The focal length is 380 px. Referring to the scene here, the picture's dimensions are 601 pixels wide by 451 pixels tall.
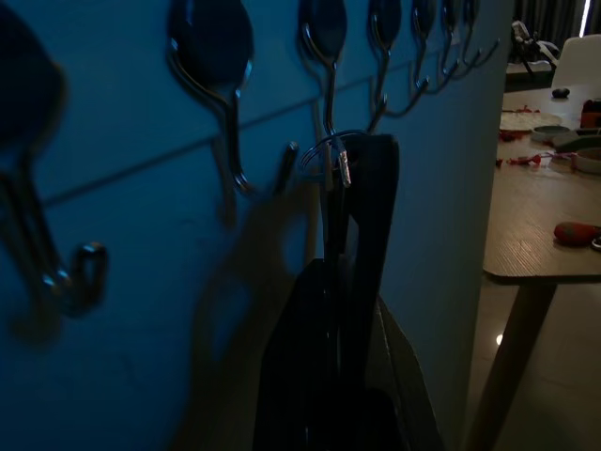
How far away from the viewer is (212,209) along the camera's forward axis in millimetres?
90

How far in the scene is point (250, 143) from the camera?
0.310 ft

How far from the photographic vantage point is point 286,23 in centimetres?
9.5

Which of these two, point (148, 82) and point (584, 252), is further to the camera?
point (584, 252)

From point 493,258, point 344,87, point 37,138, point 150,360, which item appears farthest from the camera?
point 493,258

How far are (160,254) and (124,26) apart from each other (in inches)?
1.71

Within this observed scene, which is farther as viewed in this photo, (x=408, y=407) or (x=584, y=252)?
(x=584, y=252)

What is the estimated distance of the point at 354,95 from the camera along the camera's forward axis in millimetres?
133

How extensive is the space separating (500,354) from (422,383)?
2.286 ft

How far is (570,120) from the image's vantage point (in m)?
0.918

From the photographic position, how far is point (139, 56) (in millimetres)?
66

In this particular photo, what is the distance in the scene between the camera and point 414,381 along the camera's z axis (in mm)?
69

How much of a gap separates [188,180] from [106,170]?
0.062ft

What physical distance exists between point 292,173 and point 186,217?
0.039 meters

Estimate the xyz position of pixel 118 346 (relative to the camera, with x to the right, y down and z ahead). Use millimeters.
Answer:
(-39, 24, 77)

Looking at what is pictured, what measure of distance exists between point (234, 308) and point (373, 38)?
107 millimetres

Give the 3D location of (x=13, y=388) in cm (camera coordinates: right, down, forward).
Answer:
(-5.0, 2.7, 6.3)

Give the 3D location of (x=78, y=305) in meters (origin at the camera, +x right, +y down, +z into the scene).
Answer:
(-0.042, 0.014, 0.067)

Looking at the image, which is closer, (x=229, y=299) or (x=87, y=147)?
(x=87, y=147)

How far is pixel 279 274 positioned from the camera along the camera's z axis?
11.8 centimetres

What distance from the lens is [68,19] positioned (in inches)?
2.19

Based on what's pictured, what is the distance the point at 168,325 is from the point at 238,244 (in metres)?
0.027

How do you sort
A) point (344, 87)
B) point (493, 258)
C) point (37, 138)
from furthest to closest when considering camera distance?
point (493, 258), point (344, 87), point (37, 138)
